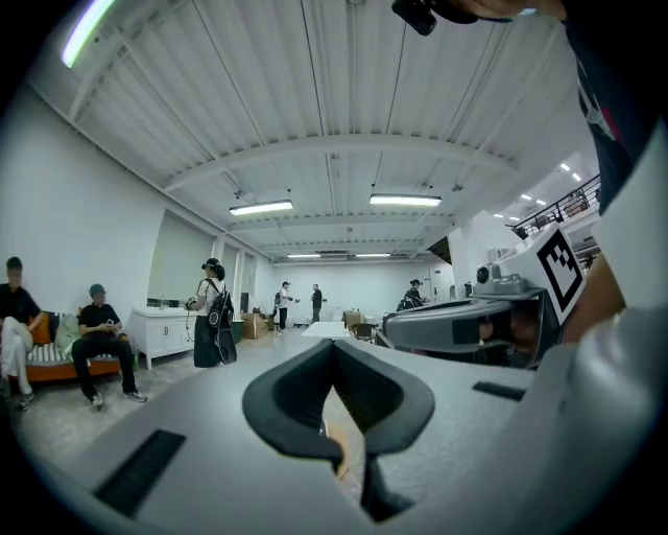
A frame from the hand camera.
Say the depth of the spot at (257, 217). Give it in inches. About 129.7 in.
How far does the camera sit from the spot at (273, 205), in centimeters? About 229.5 cm.
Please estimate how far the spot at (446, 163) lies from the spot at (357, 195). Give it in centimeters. About 150.9 cm.
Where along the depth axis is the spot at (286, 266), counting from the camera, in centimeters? About 520.5 cm.
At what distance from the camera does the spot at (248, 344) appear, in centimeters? About 317.1 cm.
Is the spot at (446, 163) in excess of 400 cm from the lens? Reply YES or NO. NO.
